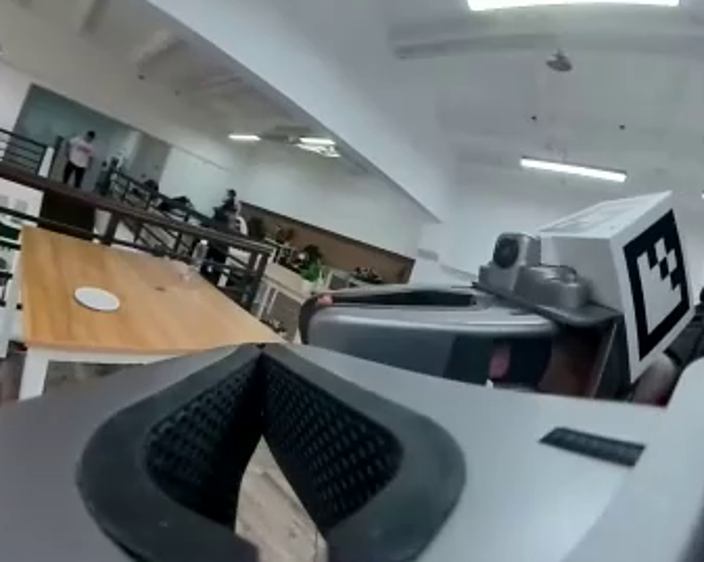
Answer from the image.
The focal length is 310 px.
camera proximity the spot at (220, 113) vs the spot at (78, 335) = spot at (78, 335)
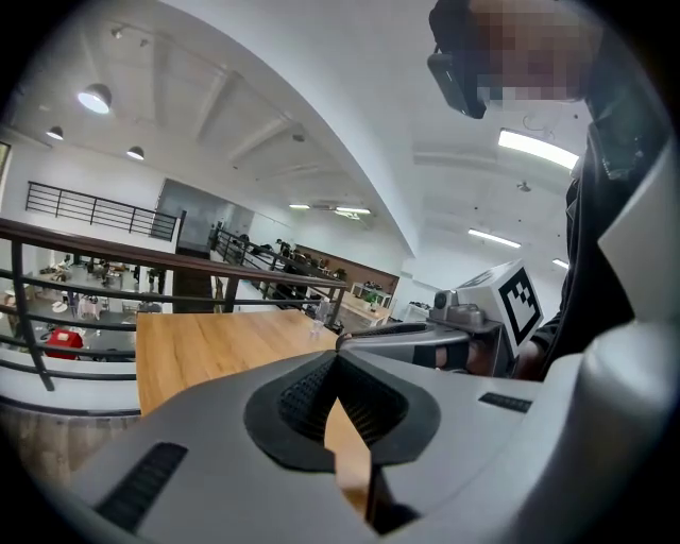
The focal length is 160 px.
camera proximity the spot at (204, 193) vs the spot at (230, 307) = spot at (230, 307)
